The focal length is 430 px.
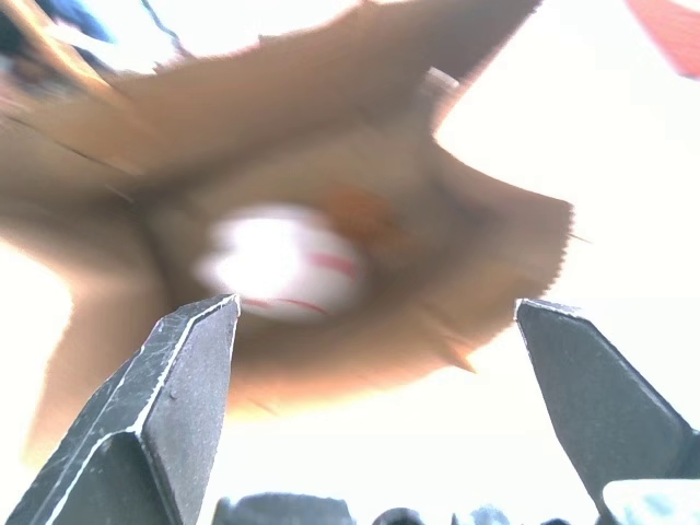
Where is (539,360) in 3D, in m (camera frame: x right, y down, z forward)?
(0.043, 0.022, 0.095)

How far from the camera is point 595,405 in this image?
0.075 m

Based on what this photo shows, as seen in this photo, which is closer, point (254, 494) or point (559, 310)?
point (254, 494)

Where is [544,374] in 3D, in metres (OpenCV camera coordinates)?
(0.043, 0.024, 0.093)

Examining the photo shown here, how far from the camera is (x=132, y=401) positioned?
62 millimetres

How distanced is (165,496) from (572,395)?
7.3 cm

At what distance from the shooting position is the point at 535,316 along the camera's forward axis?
0.320 feet

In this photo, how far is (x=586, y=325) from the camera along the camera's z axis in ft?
0.257

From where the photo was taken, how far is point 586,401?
0.254ft

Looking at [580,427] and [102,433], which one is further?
[580,427]

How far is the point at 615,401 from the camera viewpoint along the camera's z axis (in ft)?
0.229

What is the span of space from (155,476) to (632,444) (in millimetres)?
73

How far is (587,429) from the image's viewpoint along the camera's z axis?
78mm

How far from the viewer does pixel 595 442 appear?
76mm

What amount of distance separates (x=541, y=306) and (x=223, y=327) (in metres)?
0.070

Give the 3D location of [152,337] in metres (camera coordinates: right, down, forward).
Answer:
(-0.035, 0.014, 0.078)

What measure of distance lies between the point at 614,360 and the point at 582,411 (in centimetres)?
1.5

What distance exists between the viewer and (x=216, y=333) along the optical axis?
8.7cm

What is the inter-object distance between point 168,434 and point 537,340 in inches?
3.01
